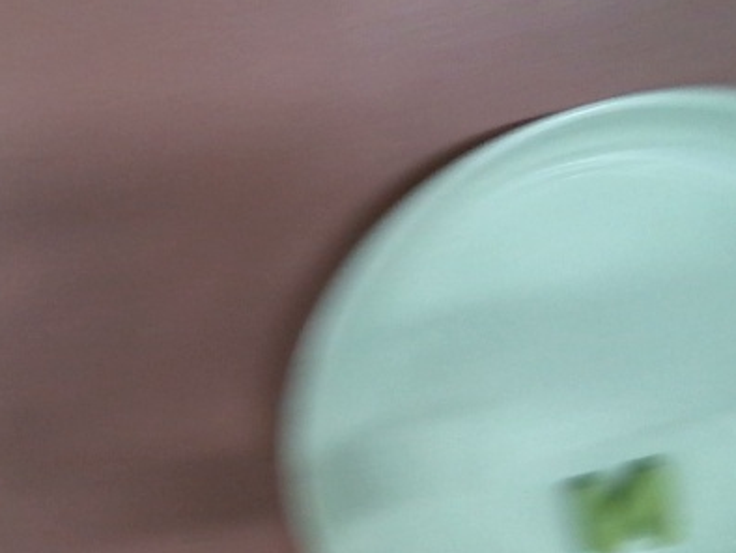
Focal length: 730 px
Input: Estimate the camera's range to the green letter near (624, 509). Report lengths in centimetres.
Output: 24.4
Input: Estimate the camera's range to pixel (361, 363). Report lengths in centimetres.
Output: 22.0
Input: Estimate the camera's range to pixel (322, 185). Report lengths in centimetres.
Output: 21.5
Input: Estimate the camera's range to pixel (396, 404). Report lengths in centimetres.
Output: 22.8
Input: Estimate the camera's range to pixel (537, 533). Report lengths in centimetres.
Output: 24.4
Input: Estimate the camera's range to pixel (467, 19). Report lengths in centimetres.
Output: 20.8
